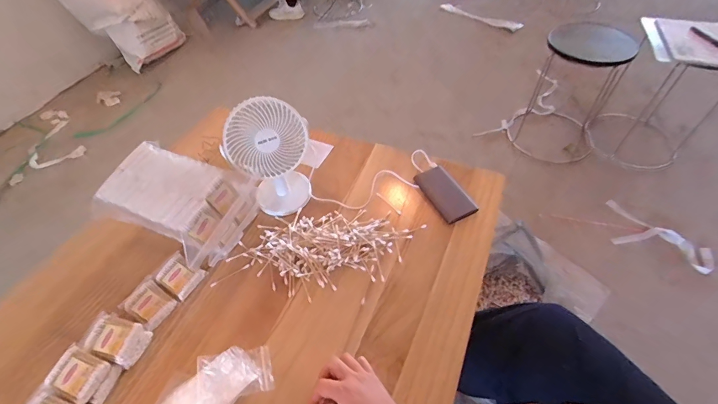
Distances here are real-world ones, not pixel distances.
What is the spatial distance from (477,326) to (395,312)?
0.142m

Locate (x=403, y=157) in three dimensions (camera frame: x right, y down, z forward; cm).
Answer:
(10.2, -10.1, 80.4)

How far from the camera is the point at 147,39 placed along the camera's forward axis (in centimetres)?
200.7

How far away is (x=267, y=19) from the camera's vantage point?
2.439 metres

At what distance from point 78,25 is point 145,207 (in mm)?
2005

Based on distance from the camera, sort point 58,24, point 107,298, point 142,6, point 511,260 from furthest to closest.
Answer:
point 142,6 → point 58,24 → point 511,260 → point 107,298

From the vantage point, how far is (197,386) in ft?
1.587

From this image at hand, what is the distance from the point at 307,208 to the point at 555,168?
3.883 feet

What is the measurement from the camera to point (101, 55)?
6.610 ft

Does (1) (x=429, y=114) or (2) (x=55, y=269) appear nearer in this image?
(2) (x=55, y=269)

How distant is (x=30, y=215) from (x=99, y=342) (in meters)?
1.311

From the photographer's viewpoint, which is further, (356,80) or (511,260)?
(356,80)

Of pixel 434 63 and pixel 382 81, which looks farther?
pixel 434 63

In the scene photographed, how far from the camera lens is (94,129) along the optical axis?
5.889ft

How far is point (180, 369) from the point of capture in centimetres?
54.2

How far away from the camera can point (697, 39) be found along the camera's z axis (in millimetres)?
1144

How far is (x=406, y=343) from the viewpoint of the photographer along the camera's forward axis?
0.557 m

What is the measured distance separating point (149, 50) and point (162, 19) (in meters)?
0.256

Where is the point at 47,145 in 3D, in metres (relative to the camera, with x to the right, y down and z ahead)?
(-1.484, -0.269, 1.686)

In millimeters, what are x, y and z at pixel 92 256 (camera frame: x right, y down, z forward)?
(-512, 104, 678)

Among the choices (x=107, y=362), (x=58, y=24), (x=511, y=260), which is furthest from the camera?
(x=58, y=24)

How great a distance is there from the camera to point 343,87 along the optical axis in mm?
1902

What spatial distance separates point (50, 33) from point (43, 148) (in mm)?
646
